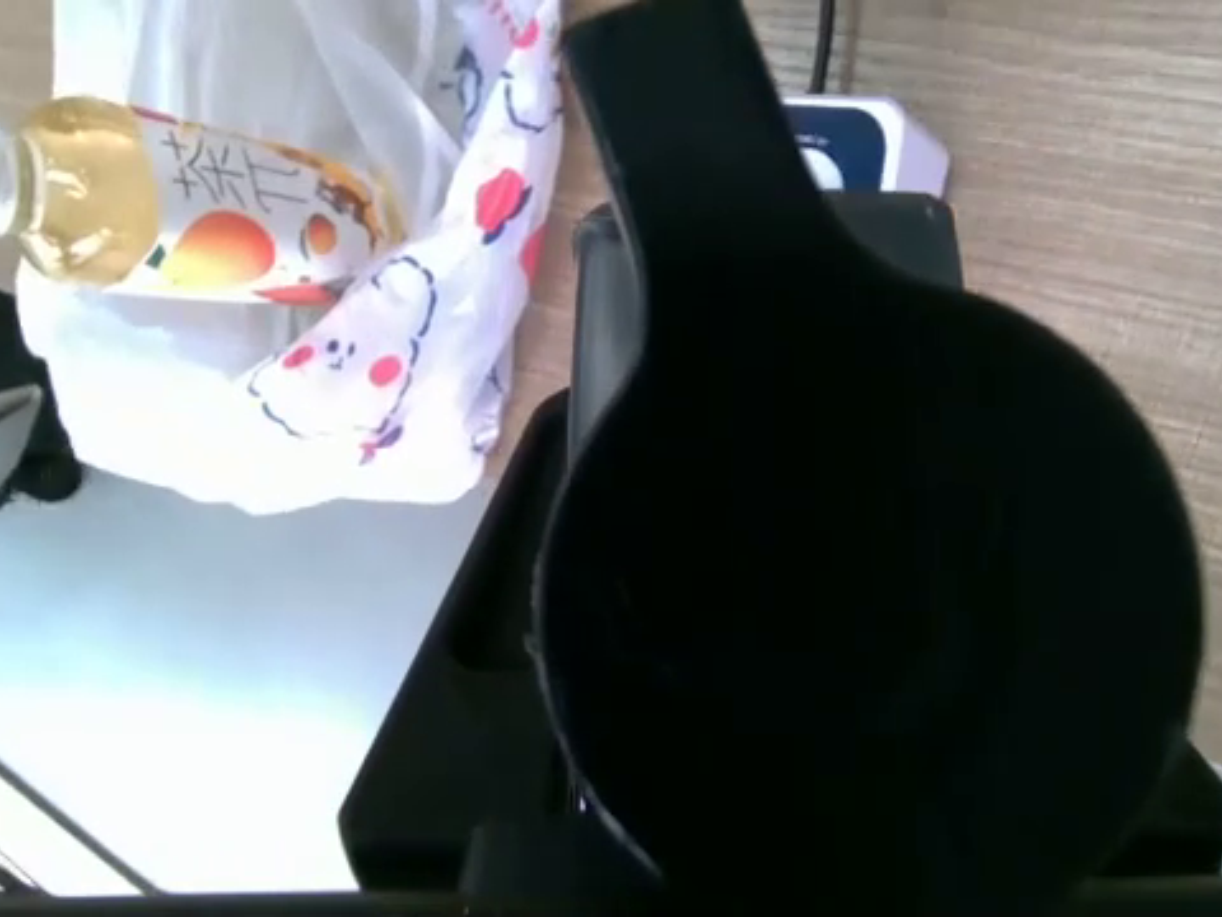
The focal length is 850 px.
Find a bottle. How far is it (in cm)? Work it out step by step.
Location: (156, 205)
Endpoints: (126, 291), (161, 116)
Size in pixels = √((161 − 126)² + (291 − 116)²) = 178 px
Actual size ≈ 6.5 cm
Depth = focal length × actual size / size in pixels = 850 × 6.5 / 178 = 31.0 cm
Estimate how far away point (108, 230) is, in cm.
29.5
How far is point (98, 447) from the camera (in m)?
0.385
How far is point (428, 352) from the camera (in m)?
0.341
